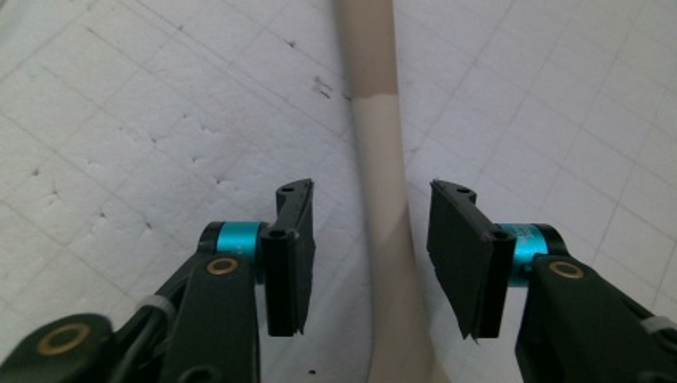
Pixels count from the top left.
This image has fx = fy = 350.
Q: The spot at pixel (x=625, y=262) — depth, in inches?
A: 4.7
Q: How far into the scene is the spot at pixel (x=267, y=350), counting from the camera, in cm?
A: 10.2
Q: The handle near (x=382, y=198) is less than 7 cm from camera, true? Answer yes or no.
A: no
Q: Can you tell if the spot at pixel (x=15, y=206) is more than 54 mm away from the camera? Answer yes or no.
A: yes
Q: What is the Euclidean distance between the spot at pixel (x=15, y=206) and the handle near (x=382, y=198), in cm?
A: 11.3
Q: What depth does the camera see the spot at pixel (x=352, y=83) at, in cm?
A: 12.6
